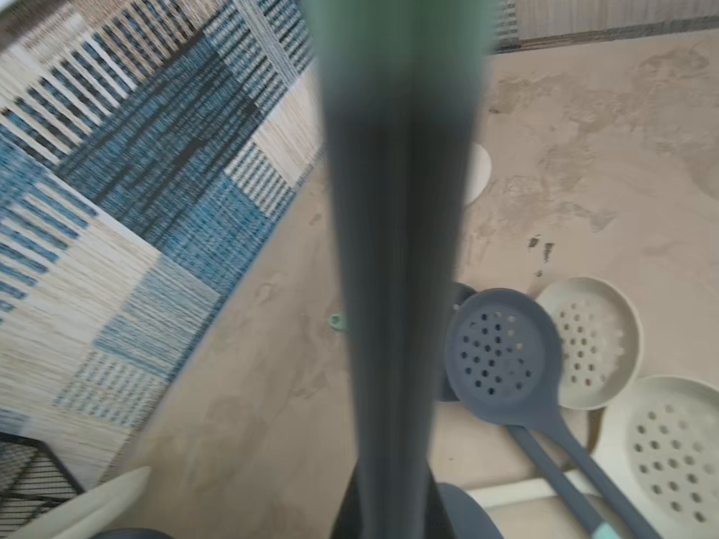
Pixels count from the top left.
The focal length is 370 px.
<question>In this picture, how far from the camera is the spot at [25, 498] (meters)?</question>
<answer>0.438 m.</answer>
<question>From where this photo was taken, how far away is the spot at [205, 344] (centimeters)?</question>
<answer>56.7 cm.</answer>
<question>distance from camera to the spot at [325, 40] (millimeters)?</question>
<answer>38 mm.</answer>
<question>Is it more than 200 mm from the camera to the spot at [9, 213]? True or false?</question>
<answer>True.</answer>
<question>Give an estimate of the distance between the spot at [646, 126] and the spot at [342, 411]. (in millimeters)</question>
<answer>467 mm.</answer>
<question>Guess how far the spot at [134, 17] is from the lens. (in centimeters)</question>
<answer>44.9 cm.</answer>
